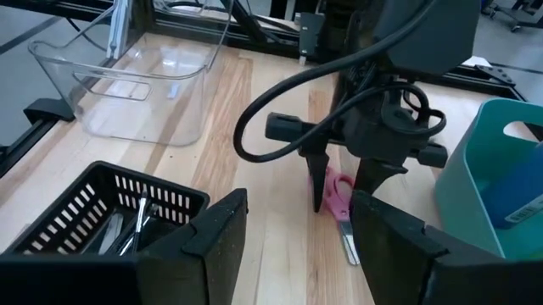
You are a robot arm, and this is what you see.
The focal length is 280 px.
1. Quick one: fingertip distance to the pink scissors?
About 8.9 inches
2. Quick one: fingertip distance to the teal basket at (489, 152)?
About 13.5 inches
